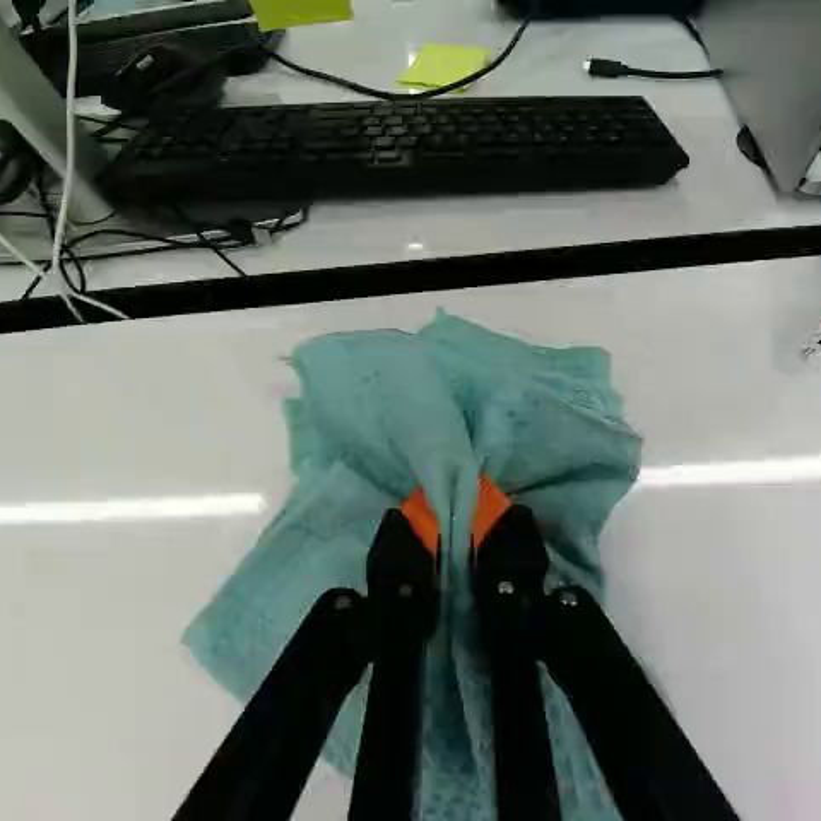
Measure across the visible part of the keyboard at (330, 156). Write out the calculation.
Physical span ≈ 43.9 cm
Endpoints: (96, 178), (666, 126)
Apparent span = √((666 − 96)² + (178 − 126)²) = 572 px
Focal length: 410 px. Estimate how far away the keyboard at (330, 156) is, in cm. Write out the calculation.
Depth = focal length × physical span ÷ apparent span = 410 × 43.9 ÷ 572 = 31.5 cm
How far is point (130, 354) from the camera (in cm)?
26.3
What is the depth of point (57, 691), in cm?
17.6
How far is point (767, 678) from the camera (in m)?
0.169
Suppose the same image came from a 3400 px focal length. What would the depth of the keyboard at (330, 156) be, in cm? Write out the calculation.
Depth = focal length × physical span ÷ apparent span = 3400 × 43.9 ÷ 572 = 260.9 cm
